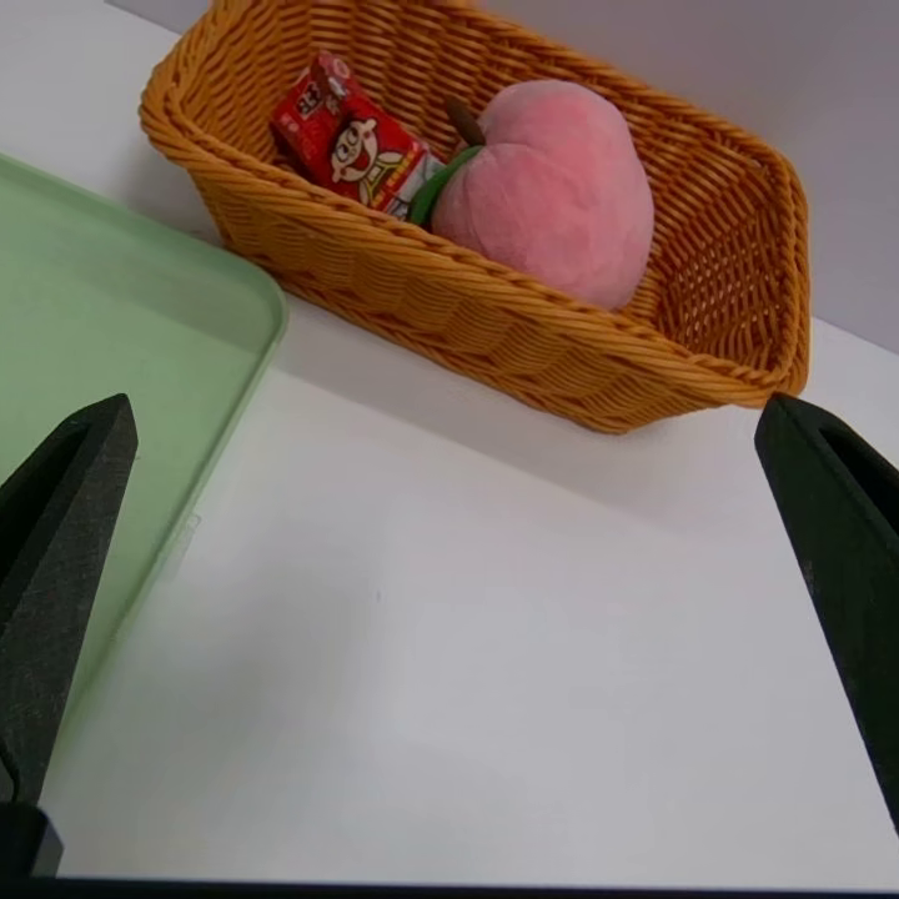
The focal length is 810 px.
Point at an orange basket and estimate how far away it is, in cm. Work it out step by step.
Location: (513, 329)
Edges: (171, 52), (808, 346)
Apparent span = sqrt((808 - 171)^2 + (346 - 52)^2) = 702 px
True span: about 29.0 cm
Depth = focal length * true span / apparent span = 810 * 29.0 / 702 = 33.5 cm
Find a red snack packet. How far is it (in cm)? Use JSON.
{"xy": [363, 157], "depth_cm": 38.0}
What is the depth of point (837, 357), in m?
0.49
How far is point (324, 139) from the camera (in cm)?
39.6
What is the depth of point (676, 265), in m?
0.45
